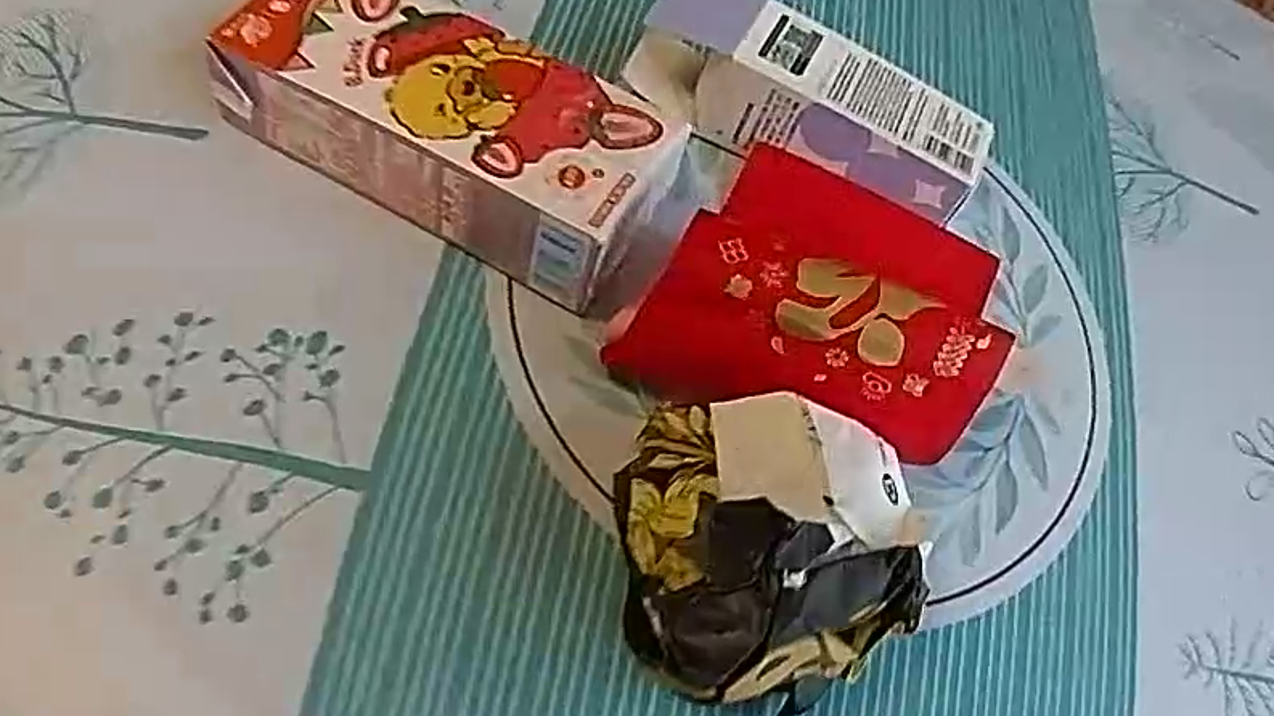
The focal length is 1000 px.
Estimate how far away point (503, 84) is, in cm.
25.6
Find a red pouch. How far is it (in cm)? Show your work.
Location: (799, 296)
Opposite edges: (677, 248), (982, 403)
Apparent span = √((982 − 677)² + (403 − 248)²) = 342 px
Real span ≈ 9.0 cm
Distance = focal length × real span / apparent span = 1000 × 9.0 / 342 = 26.3 cm
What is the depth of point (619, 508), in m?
0.237
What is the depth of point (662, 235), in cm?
29.5
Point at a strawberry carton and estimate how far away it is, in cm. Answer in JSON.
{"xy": [477, 137], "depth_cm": 24.8}
